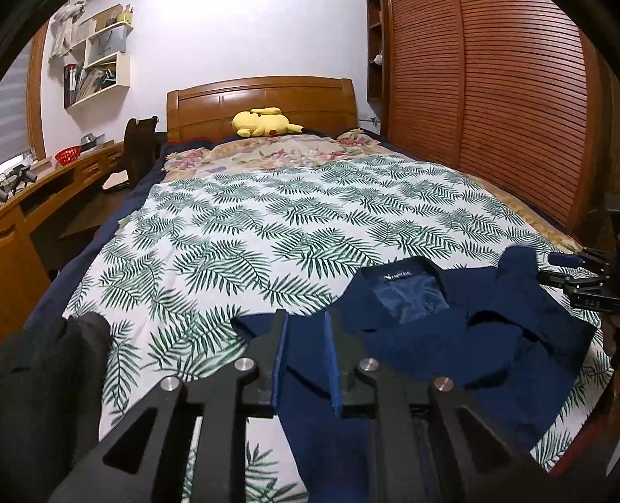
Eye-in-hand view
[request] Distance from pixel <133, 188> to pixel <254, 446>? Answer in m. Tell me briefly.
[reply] It's about 1.247 meters.
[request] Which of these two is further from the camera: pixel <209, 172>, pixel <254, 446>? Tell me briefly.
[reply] It's pixel <209, 172>.
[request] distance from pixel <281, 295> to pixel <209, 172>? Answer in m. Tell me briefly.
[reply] 0.870 meters
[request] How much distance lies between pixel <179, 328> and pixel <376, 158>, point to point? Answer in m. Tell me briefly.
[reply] Looks like 1.016 meters.
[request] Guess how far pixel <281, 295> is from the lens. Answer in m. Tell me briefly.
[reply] It's roughly 0.369 meters from the lens.
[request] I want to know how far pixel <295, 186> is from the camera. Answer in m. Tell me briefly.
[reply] About 0.796 meters from the camera.
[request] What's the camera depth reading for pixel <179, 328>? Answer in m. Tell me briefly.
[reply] 0.303 meters, roughly.
